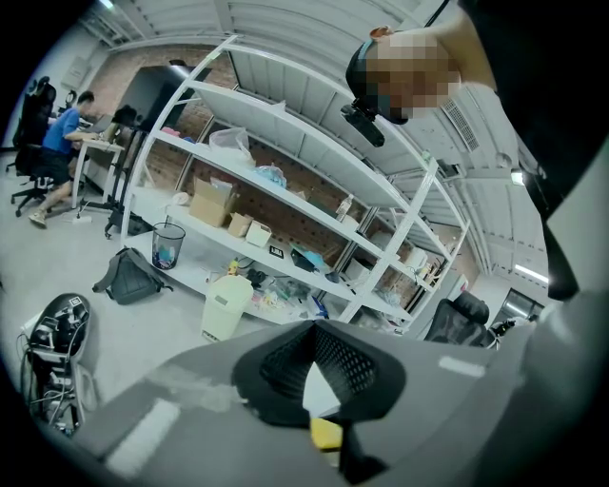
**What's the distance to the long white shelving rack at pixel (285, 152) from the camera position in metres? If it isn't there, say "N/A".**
1.163 metres.

